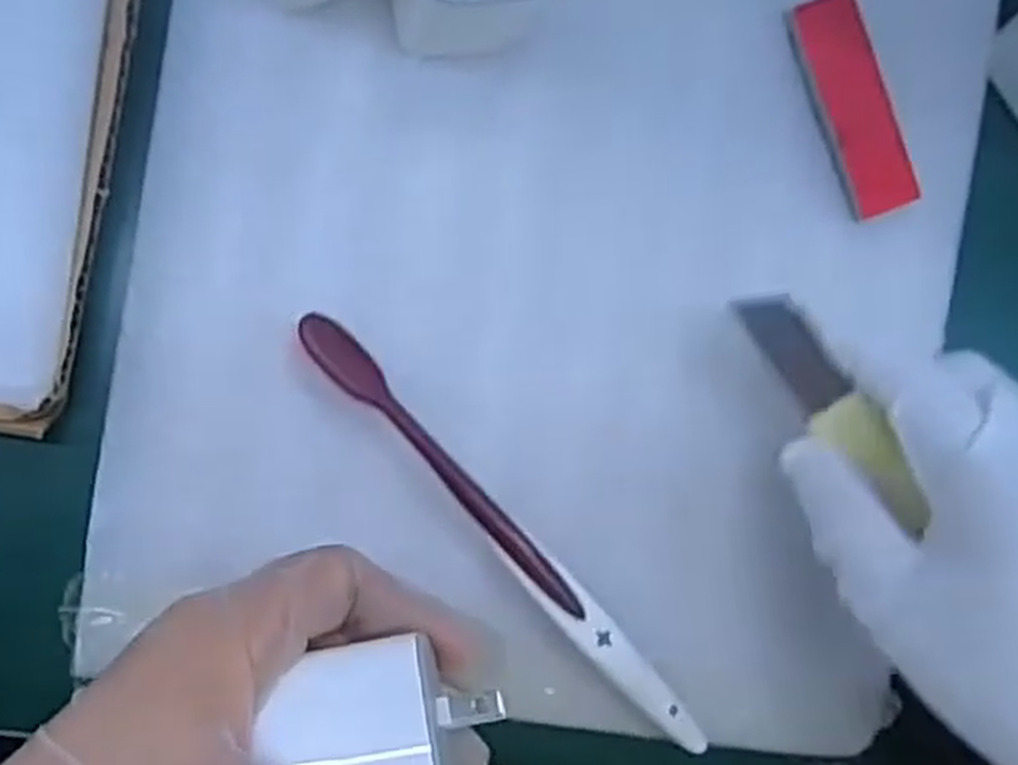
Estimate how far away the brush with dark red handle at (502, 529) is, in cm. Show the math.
Edges: (303, 316), (703, 751)
Physical size ≈ 18.5 cm
Size in the image = √((703 − 303)² + (751 − 316)²) = 591 px
Focal length ≈ 1010 px
Distance from the camera = focal length × physical size ÷ size in the image = 1010 × 18.5 ÷ 591 = 31.6 cm
